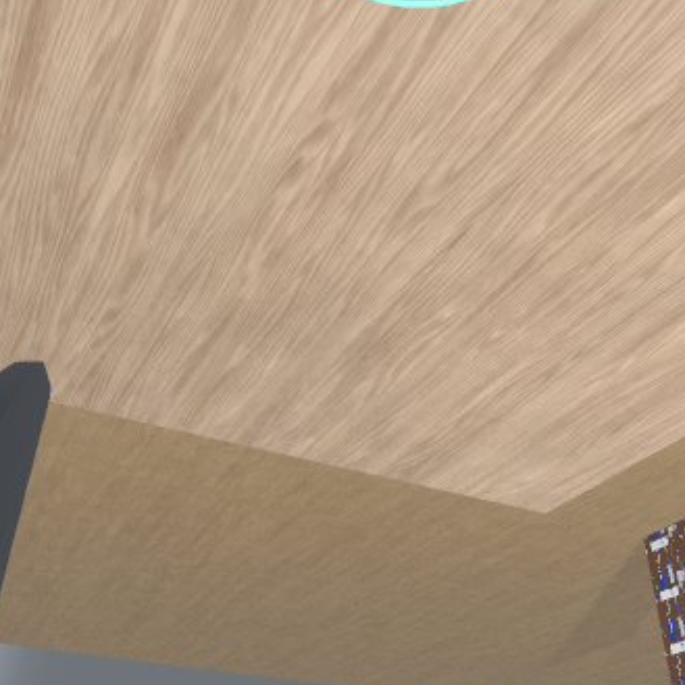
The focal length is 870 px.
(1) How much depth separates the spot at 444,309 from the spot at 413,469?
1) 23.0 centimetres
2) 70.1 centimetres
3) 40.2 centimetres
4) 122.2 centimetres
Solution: 1) 23.0 centimetres
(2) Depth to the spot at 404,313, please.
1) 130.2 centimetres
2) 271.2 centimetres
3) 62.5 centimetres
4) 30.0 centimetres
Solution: 3) 62.5 centimetres
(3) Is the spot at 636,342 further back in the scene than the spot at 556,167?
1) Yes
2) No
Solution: 1) Yes
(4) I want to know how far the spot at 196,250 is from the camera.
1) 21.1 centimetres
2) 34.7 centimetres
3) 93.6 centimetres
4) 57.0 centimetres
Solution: 4) 57.0 centimetres
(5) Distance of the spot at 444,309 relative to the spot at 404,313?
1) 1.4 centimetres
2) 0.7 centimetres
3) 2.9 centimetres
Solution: 3) 2.9 centimetres
